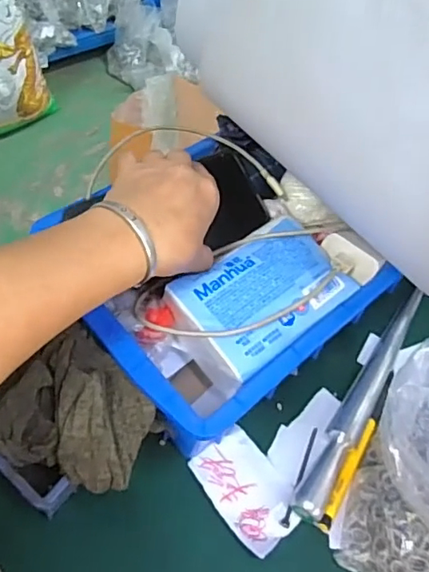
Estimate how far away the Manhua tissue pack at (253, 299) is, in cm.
38.4
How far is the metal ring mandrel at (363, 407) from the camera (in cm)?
41.7
